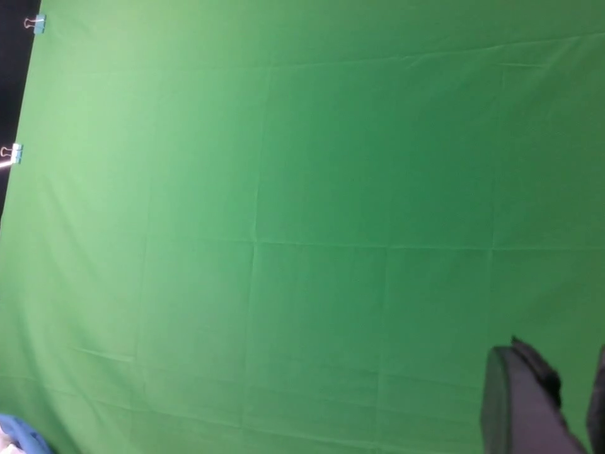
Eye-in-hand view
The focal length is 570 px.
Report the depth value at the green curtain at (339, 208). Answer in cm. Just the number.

61.8

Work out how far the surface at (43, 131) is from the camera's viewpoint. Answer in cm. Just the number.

83.7

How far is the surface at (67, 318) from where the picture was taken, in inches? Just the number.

30.3

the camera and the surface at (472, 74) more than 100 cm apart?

nope

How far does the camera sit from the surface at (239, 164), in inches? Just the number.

26.9

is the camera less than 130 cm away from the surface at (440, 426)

yep

